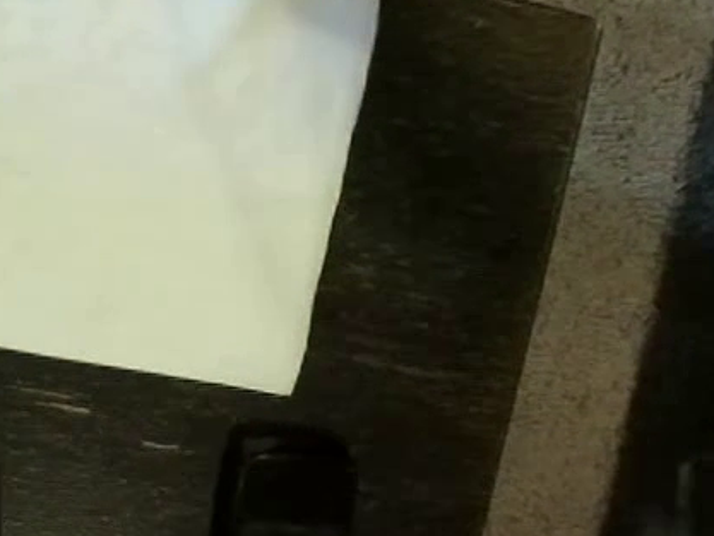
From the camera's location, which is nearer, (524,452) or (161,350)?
(161,350)

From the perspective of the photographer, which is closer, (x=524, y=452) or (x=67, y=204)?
(x=67, y=204)

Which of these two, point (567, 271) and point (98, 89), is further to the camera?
point (567, 271)

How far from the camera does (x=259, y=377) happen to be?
1.713 ft

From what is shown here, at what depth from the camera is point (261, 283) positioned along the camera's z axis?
0.52m

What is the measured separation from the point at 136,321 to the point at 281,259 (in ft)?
0.21

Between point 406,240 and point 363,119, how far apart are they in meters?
0.05

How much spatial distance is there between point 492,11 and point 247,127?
0.374 feet

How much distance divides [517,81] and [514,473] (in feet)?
1.75

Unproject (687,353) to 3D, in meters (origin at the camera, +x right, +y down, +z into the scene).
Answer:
(0.258, 0.071, 1.076)

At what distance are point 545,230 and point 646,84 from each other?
0.51m

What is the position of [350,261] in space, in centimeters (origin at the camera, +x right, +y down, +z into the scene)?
(-0.4, -0.3, 53.2)

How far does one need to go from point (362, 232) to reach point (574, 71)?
113 mm

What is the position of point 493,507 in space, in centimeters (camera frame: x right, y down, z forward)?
(10.5, 19.0, 101.9)

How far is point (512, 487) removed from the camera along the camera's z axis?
102.2cm

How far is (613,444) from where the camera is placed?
1.06 metres

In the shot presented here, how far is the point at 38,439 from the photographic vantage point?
1.617 feet

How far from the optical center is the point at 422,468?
21.71 inches

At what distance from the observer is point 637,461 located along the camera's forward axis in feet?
3.50

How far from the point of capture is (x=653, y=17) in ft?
3.39

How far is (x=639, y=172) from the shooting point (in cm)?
104.9
